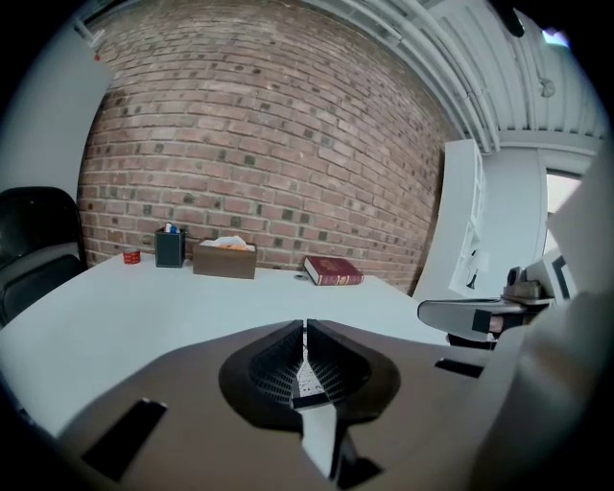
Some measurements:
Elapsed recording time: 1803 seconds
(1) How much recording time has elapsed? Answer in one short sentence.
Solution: The elapsed recording time is 1803 seconds.
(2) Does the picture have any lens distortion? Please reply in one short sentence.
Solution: Yes, it has a strong fisheye look with curved lines and dark corners.
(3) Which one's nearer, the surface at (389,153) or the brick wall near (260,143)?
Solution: brick wall near (260,143)
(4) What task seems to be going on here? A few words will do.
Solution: Unclear; gripper facing a tabletop
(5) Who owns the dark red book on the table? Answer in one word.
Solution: Unknown
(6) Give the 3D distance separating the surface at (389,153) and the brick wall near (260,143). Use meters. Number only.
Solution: 0.670
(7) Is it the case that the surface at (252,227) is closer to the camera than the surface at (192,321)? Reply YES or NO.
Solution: NO
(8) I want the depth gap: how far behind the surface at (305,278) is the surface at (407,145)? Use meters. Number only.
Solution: 0.139
